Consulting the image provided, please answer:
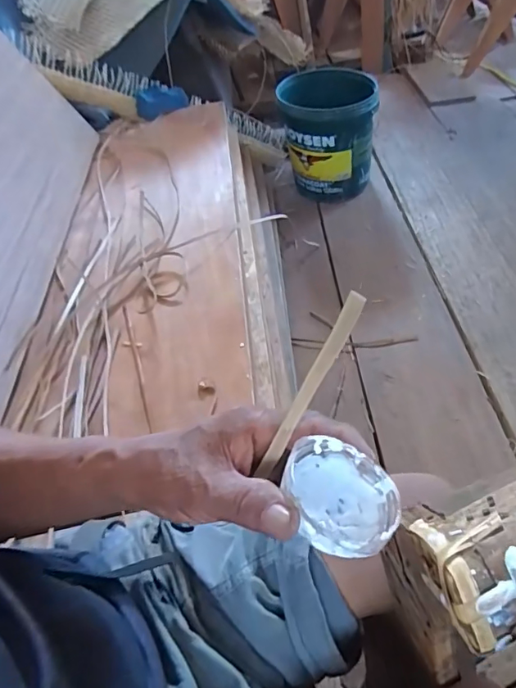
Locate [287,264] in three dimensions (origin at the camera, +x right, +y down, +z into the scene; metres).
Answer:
(0.104, -0.249, 1.383)

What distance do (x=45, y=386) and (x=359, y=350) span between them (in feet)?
2.081

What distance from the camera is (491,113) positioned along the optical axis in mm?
1720

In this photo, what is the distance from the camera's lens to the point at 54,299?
91.2 centimetres

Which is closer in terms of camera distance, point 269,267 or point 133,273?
point 133,273

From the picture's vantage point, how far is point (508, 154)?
4.860 feet

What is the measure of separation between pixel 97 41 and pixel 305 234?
2.466 feet

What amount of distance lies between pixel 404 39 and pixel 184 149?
1.675 m

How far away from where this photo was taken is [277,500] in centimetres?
24.5

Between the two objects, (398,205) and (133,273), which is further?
(398,205)

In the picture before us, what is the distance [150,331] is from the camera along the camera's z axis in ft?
2.686

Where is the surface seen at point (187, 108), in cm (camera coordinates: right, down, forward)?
(-18.9, -68.6, 132.8)

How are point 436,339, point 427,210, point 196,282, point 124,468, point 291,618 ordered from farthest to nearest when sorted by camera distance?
point 427,210 > point 436,339 > point 196,282 > point 291,618 > point 124,468

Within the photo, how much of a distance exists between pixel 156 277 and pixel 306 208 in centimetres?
77.9

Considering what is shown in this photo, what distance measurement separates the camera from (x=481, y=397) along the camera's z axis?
930 mm

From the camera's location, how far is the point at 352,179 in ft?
4.763

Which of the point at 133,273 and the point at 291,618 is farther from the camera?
the point at 133,273

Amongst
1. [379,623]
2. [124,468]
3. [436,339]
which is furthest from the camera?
[436,339]

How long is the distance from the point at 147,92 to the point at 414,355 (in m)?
0.979

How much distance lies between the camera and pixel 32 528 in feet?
1.153

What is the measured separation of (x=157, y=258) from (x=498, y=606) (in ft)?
2.665

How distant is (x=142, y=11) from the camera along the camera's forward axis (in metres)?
1.201

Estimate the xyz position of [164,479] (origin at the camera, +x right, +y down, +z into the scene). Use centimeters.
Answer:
(-4.6, 7.1, 27.5)
